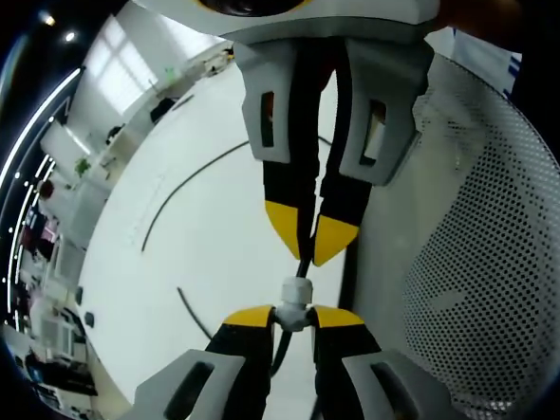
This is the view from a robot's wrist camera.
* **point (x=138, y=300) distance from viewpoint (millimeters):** 357
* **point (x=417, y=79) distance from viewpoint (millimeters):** 44
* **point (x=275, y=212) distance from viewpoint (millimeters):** 106
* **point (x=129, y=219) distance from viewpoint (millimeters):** 548
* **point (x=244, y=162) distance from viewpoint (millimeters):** 438
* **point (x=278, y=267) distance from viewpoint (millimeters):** 284
